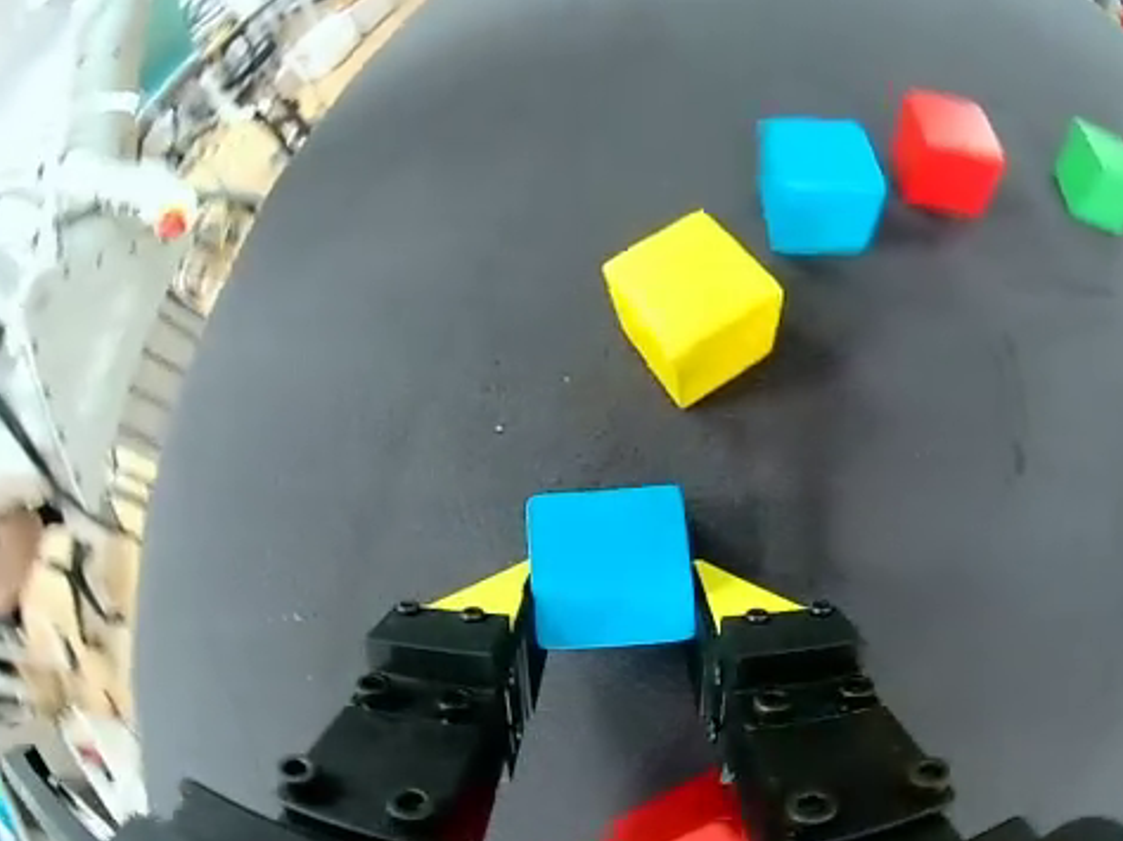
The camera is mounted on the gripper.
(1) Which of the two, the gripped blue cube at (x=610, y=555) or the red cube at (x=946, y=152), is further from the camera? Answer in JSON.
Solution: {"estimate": "red cube"}
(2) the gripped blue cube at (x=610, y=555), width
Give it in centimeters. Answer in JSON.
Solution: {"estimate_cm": 2.9}
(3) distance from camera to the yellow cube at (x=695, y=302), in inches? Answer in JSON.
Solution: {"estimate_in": 4.2}
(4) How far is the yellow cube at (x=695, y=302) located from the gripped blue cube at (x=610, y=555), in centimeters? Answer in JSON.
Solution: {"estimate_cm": 5.5}
